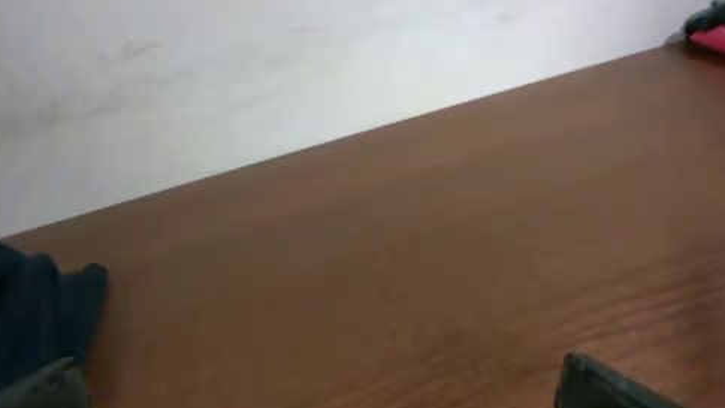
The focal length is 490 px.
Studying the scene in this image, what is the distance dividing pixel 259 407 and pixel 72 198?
0.417m

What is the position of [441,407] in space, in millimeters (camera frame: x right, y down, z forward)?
(45, 118, 283)

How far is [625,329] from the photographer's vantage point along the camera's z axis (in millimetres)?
311

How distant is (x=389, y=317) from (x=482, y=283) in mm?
75

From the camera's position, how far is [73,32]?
49.1cm

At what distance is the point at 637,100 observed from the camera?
590 mm

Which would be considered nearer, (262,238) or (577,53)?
(262,238)

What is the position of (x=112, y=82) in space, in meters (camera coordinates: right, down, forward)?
(-0.280, -0.136, 0.525)

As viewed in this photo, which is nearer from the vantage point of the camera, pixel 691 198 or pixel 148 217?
pixel 691 198

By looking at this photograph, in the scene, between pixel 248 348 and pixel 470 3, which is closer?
pixel 248 348

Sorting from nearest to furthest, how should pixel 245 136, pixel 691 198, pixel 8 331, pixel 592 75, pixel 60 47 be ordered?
pixel 8 331
pixel 691 198
pixel 60 47
pixel 245 136
pixel 592 75

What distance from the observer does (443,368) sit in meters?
0.305

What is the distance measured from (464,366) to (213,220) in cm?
31.5

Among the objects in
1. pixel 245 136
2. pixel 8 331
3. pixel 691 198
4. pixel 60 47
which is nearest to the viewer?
pixel 8 331

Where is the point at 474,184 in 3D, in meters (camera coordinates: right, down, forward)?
(0.109, -0.019, 0.490)

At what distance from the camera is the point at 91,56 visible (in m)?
0.506

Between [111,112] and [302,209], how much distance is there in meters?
0.256

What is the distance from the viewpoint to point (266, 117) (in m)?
0.599

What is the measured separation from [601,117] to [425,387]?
1.368ft

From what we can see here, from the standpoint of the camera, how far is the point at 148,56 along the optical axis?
52.5 cm

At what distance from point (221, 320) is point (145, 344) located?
0.199 feet

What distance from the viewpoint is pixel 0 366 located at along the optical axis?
278mm

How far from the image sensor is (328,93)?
2.001 ft
